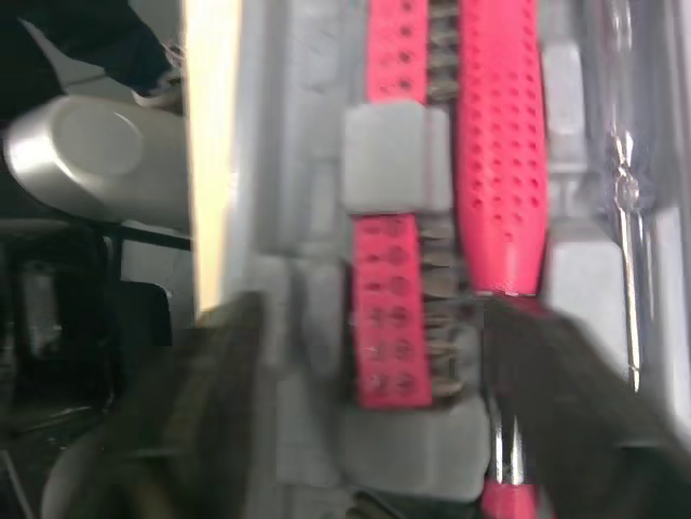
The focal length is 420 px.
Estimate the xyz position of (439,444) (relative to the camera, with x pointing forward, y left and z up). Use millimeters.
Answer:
(102, -23, -45)

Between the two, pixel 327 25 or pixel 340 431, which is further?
pixel 327 25

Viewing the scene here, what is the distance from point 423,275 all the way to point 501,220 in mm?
24

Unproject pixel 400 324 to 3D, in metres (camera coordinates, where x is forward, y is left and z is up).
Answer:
(0.107, -0.013, -0.017)

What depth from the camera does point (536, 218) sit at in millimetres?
106

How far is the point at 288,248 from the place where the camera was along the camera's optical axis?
0.127m

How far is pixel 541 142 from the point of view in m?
0.108

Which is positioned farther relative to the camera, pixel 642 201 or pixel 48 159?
pixel 48 159

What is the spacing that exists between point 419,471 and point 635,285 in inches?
2.68

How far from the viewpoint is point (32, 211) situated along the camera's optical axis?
0.281 m

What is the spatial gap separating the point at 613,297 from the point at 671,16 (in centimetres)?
6.9

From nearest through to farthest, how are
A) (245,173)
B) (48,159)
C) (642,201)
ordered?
1. (642,201)
2. (245,173)
3. (48,159)

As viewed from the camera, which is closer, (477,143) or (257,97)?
(477,143)

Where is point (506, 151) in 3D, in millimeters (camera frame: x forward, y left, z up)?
(107, -40, 26)

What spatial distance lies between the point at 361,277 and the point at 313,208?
3.0 centimetres

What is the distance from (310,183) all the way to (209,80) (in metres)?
0.056

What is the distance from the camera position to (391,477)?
0.104 meters

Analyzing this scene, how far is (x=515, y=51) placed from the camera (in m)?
0.110

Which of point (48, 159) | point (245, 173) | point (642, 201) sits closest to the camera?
point (642, 201)

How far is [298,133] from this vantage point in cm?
13.3

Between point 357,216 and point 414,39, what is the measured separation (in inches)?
1.99

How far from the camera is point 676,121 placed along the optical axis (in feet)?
0.325

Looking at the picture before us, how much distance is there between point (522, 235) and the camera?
10.4 cm
